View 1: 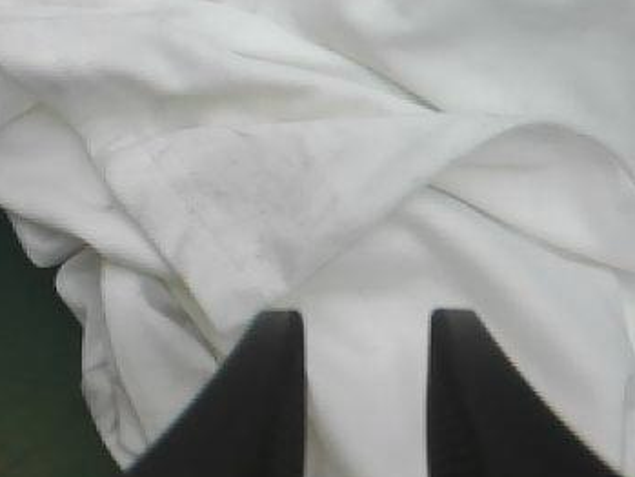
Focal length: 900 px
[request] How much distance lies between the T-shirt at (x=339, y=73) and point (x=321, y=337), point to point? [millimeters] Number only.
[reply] 83
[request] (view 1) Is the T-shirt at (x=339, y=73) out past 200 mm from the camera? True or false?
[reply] True.
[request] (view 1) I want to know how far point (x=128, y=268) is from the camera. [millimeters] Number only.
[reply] 281
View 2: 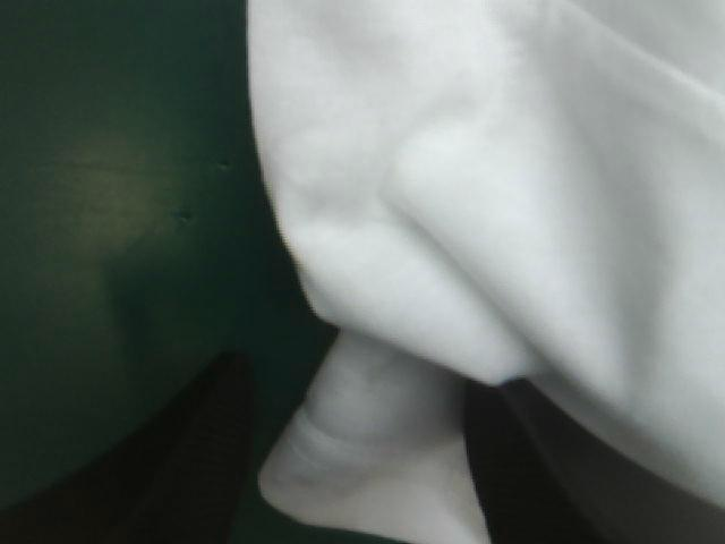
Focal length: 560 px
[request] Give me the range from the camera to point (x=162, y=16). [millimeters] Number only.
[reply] 94
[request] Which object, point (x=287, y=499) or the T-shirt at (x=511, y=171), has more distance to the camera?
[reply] point (x=287, y=499)
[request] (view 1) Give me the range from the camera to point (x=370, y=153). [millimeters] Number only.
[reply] 278
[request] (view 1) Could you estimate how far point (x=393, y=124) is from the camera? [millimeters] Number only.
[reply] 282
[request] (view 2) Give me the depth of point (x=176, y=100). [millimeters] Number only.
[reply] 98
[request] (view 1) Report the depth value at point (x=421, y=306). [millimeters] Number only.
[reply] 284
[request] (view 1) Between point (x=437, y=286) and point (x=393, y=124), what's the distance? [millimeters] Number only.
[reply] 53
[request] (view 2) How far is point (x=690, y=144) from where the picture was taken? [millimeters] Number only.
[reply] 90
